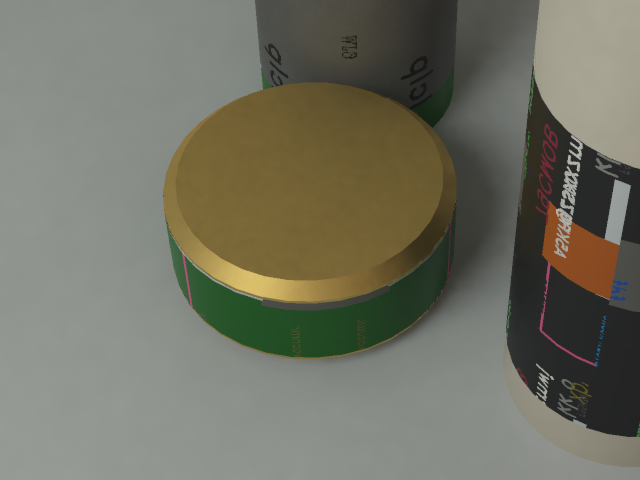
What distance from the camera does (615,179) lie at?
1.083ft

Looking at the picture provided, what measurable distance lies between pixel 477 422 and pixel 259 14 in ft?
0.475

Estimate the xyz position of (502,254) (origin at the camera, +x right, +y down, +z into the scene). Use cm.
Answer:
(5.5, 0.4, 46.1)

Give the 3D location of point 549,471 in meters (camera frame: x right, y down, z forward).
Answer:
(0.062, 0.063, 0.411)

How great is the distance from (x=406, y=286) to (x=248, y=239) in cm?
4.6

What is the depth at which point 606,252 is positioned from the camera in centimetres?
34.8

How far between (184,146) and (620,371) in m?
0.146

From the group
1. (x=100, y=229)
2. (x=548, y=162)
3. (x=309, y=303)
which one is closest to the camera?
(x=548, y=162)

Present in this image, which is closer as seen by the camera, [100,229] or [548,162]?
[548,162]

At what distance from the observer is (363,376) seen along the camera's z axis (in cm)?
43.3

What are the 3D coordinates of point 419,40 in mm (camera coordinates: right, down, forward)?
(30, -60, 460)

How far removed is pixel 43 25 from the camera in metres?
0.534

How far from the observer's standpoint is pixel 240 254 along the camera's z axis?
0.418m

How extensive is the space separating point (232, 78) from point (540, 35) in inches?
7.80

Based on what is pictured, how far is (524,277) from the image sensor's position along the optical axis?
1.266 ft

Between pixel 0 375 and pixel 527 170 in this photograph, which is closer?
pixel 527 170

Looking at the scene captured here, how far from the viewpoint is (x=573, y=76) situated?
32.0 centimetres

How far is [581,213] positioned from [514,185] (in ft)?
0.439

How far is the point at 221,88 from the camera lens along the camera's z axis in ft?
1.676

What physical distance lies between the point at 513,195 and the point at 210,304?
0.350ft

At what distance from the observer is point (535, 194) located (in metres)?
0.360

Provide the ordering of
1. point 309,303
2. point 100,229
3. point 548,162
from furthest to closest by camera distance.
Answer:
point 100,229, point 309,303, point 548,162

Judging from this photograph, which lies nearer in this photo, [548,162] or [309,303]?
[548,162]
